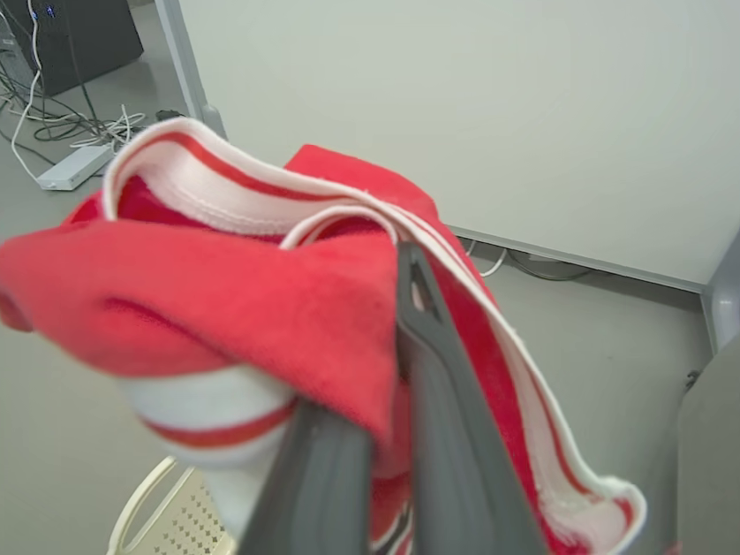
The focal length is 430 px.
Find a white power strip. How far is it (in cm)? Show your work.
Pixel: (84, 163)
Endpoints: (46, 189), (108, 146)
Size in the image = √((108 - 46)² + (189 - 146)²) = 75 px
Physical size ≈ 19.8 cm
Distance = focal length × physical size / size in the image = 430 × 19.8 / 75 = 113.5 cm
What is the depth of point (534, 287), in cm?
78.2
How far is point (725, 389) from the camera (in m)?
0.382
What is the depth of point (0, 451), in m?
0.568
